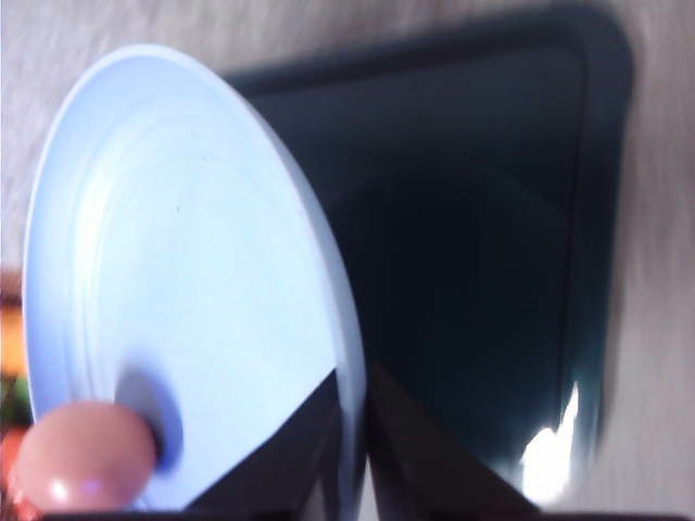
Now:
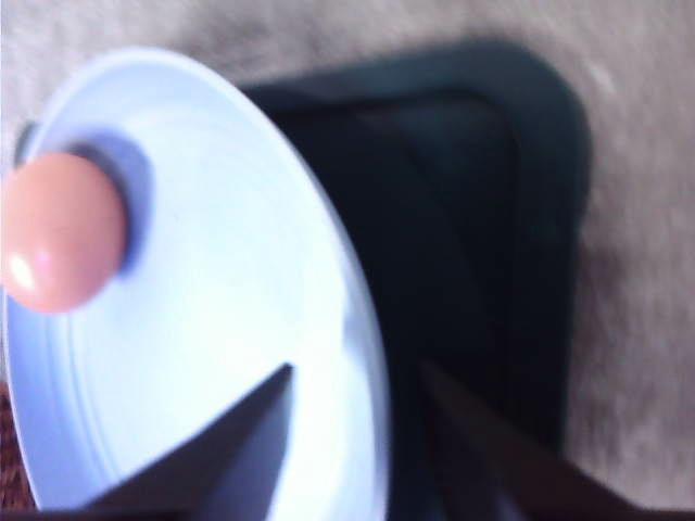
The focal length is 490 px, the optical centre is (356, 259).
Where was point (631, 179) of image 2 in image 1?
[680, 85]
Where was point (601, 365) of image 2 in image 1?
[658, 206]
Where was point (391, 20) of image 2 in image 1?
out of view
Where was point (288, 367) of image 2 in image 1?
on the gripper
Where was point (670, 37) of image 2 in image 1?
out of view
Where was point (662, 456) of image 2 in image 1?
out of view
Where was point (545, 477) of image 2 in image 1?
on the gripper
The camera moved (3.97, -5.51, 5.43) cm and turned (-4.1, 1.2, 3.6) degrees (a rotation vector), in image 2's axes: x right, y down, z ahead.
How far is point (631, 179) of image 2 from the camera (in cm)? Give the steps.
Match in image 1: (680, 85)
Lens distortion: small
Without the rotation = (680, 85) rotated by (4.1, -1.2, -3.6) degrees = (662, 27)
Parallax in y = 27 - 179 = -152 px
Pixels from centre = 27 - 259 = -232 px
Depth = (focal length · move down - pixels from centre · move ahead) / parallax = (490 · (-5.51) - (-232) · 5.43) / (-152) = (-2699.9 - (-1259.76)) / (-152) = -1440.14 / (-152) = 9.5 cm
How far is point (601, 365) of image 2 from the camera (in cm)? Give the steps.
Match in image 1: (658, 206)
Lens distortion: small
Without the rotation = (658, 206) rotated by (4.1, -1.2, -3.6) degrees = (642, 152)
Parallax in y = 152 - 365 = -213 px
Pixels from centre = 152 - 259 = -107 px
Depth = (focal length · move down - pixels from centre · move ahead) / parallax = (490 · (-5.51) - (-107) · 5.43) / (-213) = (-2699.9 - (-581.01)) / (-213) = -2118.89 / (-213) = 9.9 cm
